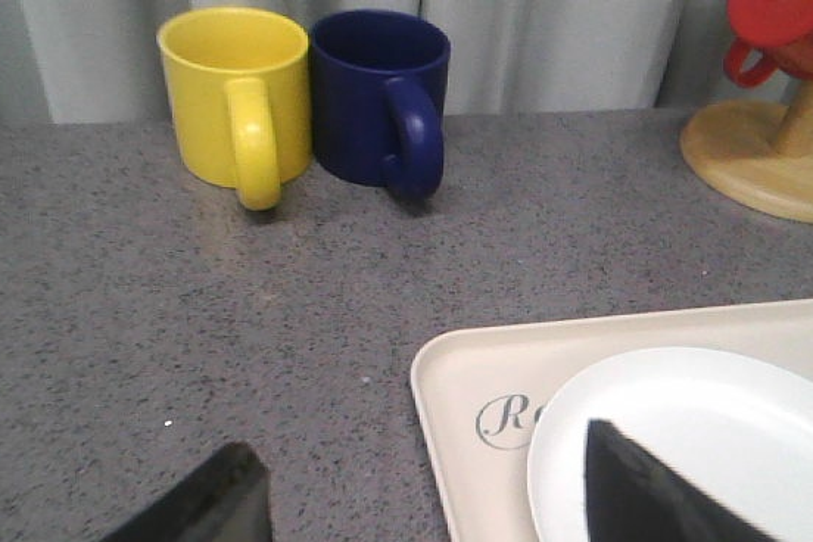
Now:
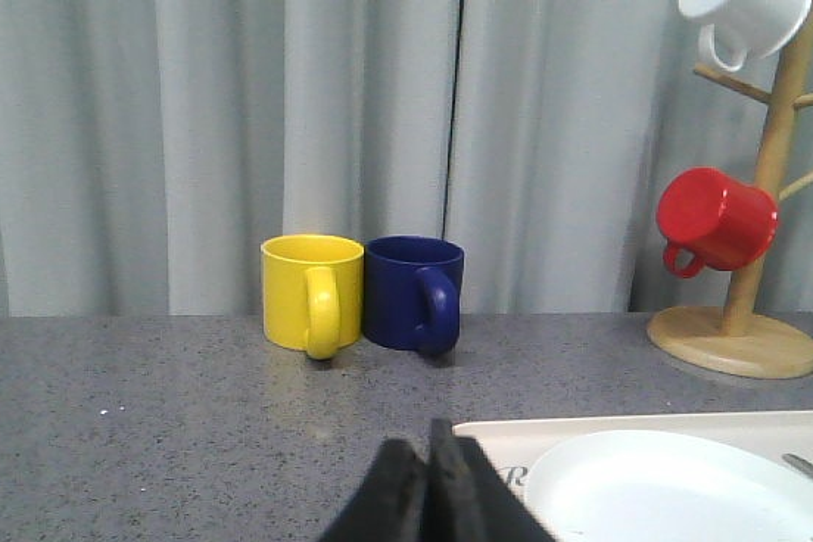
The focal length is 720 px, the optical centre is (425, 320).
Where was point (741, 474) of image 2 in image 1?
[798, 409]
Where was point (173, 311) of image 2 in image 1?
[56, 116]
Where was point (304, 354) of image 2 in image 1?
[235, 197]
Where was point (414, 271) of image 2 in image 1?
[380, 84]
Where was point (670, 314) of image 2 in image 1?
[712, 118]
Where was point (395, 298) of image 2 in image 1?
[355, 118]
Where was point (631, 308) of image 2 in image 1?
[659, 101]
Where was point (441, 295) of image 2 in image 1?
[417, 122]
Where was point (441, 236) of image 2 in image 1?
[417, 9]
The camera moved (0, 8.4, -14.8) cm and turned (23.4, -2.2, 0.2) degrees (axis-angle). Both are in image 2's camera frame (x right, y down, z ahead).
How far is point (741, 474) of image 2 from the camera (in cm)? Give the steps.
Same point in image 1: (798, 409)
Lens distortion: small
Without the rotation = (798, 409) rotated by (-23.4, 2.2, -0.2) degrees = (896, 748)
Parallax in y = 748 - 474 = 274 px
Pixels from centre = 748 - 320 = 428 px
Depth = (focal length * move down - pixels from centre * move ahead) / parallax = (720 * 8.4 - 428 * (-14.8)) / 274 = (6048 - (-6334.4)) / 274 = 12382.4 / 274 = 45.2 cm
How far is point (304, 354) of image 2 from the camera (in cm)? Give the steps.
Same point in image 1: (235, 197)
Lens distortion: small
Without the rotation = (235, 197) rotated by (-23.4, 2.2, -0.2) degrees = (262, 496)
Parallax in y = 496 - 354 = 142 px
Pixels from centre = 496 - 320 = 176 px
Depth = (focal length * move down - pixels from centre * move ahead) / parallax = (720 * 8.4 - 176 * (-14.8)) / 142 = (6048 - (-2604.8)) / 142 = 8652.8 / 142 = 60.9 cm
